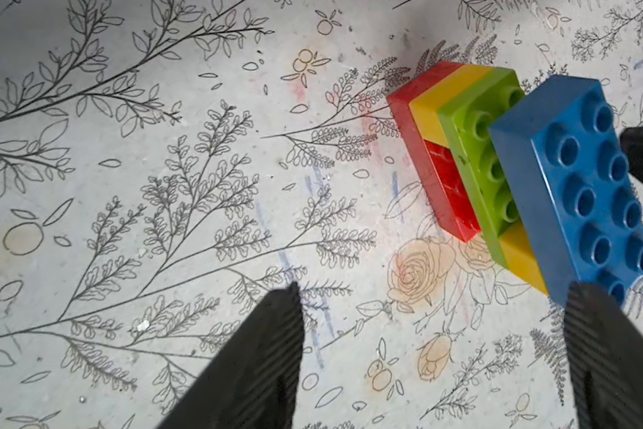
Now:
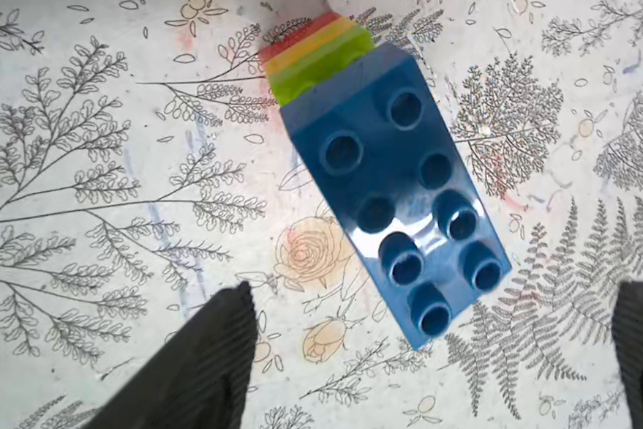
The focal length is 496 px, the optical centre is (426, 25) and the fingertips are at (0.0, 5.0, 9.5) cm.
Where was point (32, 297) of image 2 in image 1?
[184, 365]
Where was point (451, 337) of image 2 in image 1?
[535, 332]
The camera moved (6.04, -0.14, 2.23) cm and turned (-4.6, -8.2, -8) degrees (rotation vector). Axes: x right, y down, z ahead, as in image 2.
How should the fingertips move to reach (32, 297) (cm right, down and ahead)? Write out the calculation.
Match in image 1: (184, 365)
Lens distortion: small
Corrected for the turn = (184, 365) rotated by (4.6, 8.2, 8) degrees = (238, 264)
Parallax in x = 238 - 32 = 206 px
Pixels from centre = 238 - 426 = -188 px
Depth = (focal length * move right - pixels from centre * move ahead) / parallax = (496 * 6.04 - (-188) * 2.23) / 206 = (2995.84 - (-419.24)) / 206 = 3415.08 / 206 = 16.6 cm
Right of the camera: about -13.3 cm
Down from the camera: about 8.6 cm
Offset = (right, down, depth) - fingertips = (-13.3, 8.6, 16.6) - (0.0, 5.0, 9.5) = (-13.3, 3.6, 7.1) cm
Is that point where the fingertips would close? no
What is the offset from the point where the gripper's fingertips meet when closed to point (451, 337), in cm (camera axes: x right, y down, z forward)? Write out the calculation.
Match in image 1: (535, 332)
Lens distortion: small
Corrected for the turn = (535, 332) rotated by (4.6, 8.2, 8) degrees = (564, 306)
Parallax in x = 564 - 451 = 113 px
Pixels from centre = 564 - 426 = 138 px
Depth = (focal length * move right - pixels from centre * move ahead) / parallax = (496 * 6.04 - 138 * 2.23) / 113 = (2995.84 - 307.74) / 113 = 2688.1 / 113 = 23.8 cm
Right of the camera: about 1.2 cm
Down from the camera: about 14.0 cm
Offset = (right, down, depth) - fingertips = (1.2, 14.0, 23.8) - (0.0, 5.0, 9.5) = (1.2, 9.0, 14.3) cm
Is that point where the fingertips would close? no
